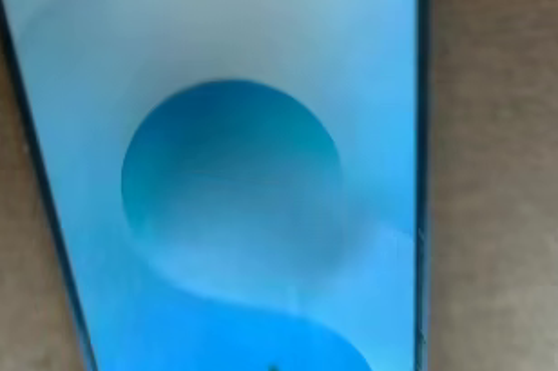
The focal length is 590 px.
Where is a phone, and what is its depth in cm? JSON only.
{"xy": [218, 57], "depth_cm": 10.5}
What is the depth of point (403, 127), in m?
0.110
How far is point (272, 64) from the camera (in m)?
0.105
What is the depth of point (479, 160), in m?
0.123
